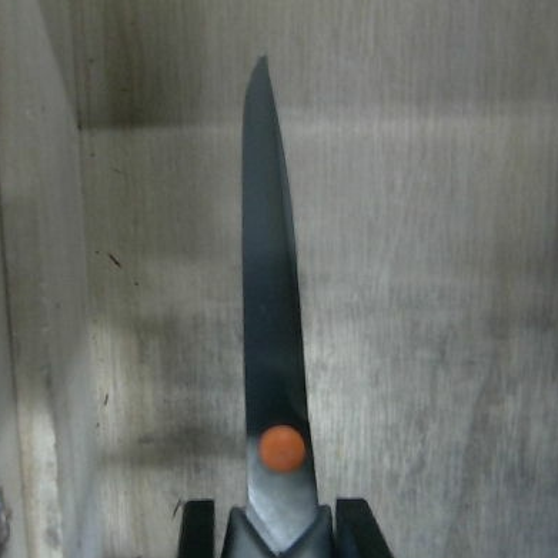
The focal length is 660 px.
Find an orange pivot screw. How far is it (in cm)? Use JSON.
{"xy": [280, 448], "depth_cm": 14.6}
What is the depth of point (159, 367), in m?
0.205
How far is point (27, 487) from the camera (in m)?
0.175
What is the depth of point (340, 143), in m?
0.187
